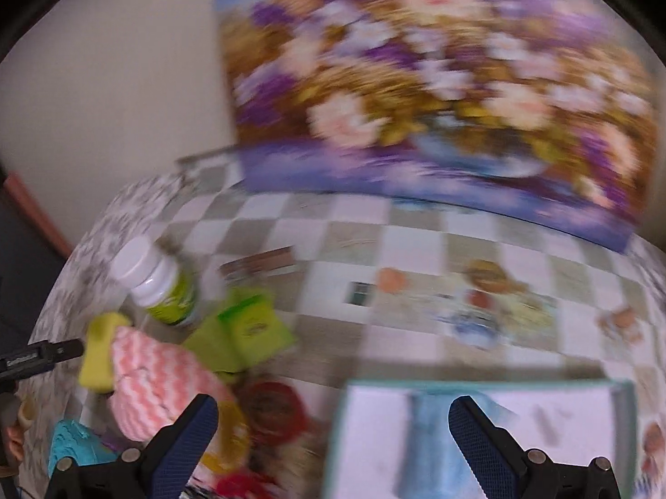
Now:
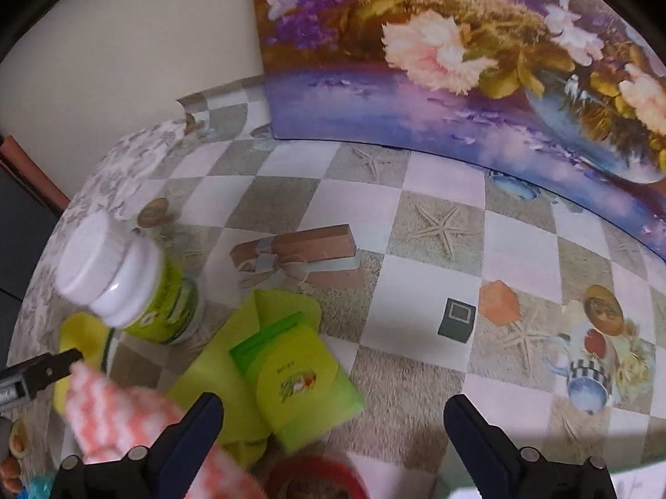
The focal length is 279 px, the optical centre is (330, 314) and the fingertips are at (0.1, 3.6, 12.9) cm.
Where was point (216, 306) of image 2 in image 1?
[209, 302]
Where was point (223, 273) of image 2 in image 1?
[214, 282]
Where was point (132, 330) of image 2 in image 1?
[156, 311]
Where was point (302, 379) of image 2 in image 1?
[259, 326]
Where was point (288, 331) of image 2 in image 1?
[253, 304]
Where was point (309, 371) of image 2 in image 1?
[264, 323]
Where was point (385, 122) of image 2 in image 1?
[318, 175]
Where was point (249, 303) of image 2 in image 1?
[230, 295]
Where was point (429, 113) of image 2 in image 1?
[346, 165]
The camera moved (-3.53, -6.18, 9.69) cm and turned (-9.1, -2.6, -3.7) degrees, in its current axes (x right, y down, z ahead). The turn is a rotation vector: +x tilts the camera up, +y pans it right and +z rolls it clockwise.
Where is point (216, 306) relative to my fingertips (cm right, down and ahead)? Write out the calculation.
Same point in image 1: (209, 302)
Lens distortion: small
Corrected for the turn = (209, 302) rotated by (9.1, 2.6, 3.7) degrees = (224, 250)
Shift in y = 250 - 306 = -56 px
Pixels from centre = 250 - 314 = -64 px
Depth = (focal length · move down - pixels from centre · move ahead) / shift = (279 · (-6.18) - (-64) · 9.69) / (-56) = (-1724.22 - (-620.16)) / (-56) = -1104.06 / (-56) = 19.7 cm
Right of the camera ≈ -8.6 cm
Down from the camera ≈ -0.6 cm
Offset = (right, down, depth) - fingertips = (-8.6, -0.6, 19.7) - (0.1, 3.6, 12.9) = (-8.7, -4.2, 6.8) cm
Between the fingers? no
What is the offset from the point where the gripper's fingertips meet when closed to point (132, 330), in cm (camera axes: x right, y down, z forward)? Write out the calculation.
Same point in image 1: (156, 311)
Lens distortion: too large to triangulate
Estimated depth ≈ 13.8 cm
Right of the camera ≈ -12.1 cm
Down from the camera ≈ 1.0 cm
Offset = (right, down, depth) - fingertips = (-12.1, 1.0, 13.8) - (0.1, 3.6, 12.9) = (-12.2, -2.6, 0.9) cm
Between the fingers? no
